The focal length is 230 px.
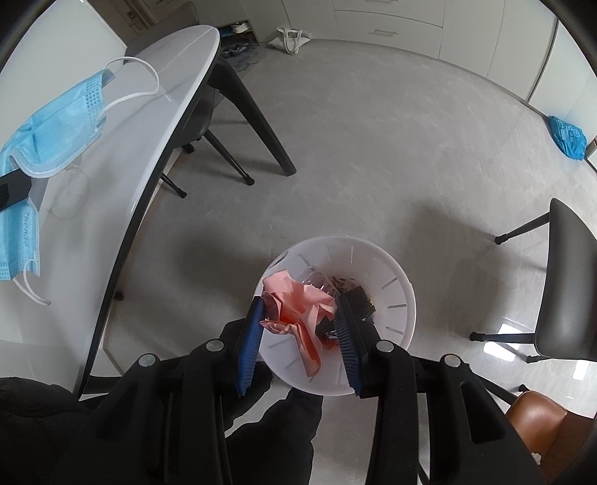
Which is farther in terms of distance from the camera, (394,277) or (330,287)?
(330,287)

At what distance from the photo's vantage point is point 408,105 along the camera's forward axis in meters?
0.985

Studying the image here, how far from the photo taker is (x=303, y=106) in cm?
112.8

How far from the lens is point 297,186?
3.232 feet

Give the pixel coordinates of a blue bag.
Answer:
[567, 136]

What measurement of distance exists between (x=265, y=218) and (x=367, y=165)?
0.501m

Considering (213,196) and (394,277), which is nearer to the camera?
(394,277)

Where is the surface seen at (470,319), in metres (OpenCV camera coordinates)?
(0.664, 0.284, 0.672)

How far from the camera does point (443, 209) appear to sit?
81.0 centimetres

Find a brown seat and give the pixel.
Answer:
[541, 422]

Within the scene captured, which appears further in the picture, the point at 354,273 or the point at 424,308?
the point at 424,308

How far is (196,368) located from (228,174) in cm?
115.7

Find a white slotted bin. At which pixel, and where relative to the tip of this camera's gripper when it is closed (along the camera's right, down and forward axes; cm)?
(407, 299), offset (16.2, 4.3, 18.3)

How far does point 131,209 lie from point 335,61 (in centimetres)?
167.4

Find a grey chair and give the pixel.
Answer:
[567,280]

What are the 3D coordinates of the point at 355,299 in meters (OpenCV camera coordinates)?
(0.120, 0.115, 0.473)

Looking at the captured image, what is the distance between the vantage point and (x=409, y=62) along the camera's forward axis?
1075mm

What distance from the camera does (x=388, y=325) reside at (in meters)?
0.393

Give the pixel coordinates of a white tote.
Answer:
(291, 37)

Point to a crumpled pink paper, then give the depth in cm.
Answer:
[299, 310], 11.2 cm

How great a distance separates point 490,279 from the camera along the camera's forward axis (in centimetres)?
68.5

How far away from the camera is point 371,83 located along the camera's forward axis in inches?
42.51

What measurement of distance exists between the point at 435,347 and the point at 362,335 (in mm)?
843
